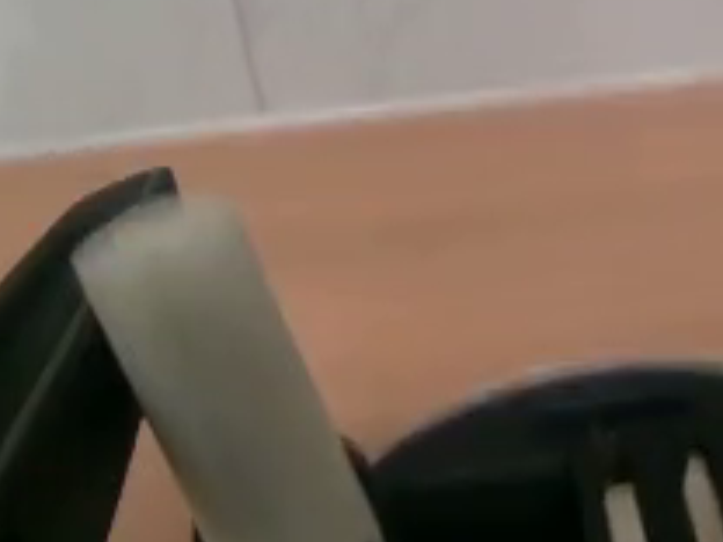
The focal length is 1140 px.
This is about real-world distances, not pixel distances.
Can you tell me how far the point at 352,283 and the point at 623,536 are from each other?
14.41 inches

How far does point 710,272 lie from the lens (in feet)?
1.771

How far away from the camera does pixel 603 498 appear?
0.200 m

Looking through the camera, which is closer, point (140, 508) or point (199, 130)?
point (140, 508)

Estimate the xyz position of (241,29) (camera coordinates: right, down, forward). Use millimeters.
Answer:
(-68, -143, 681)

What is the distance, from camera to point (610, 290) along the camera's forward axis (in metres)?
0.536

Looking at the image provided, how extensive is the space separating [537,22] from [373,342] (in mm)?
264

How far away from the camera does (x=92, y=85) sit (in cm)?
70.1

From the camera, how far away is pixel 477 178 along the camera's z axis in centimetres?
61.5

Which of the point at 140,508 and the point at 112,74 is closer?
the point at 140,508

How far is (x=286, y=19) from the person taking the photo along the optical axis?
0.678 metres

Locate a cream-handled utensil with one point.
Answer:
(234,446)

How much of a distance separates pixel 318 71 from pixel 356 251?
169 millimetres

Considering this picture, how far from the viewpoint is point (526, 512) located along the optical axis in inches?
7.96

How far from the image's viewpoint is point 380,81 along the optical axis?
702 mm

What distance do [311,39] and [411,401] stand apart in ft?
0.925

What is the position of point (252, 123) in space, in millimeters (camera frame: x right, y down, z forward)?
(-63, -88, 690)
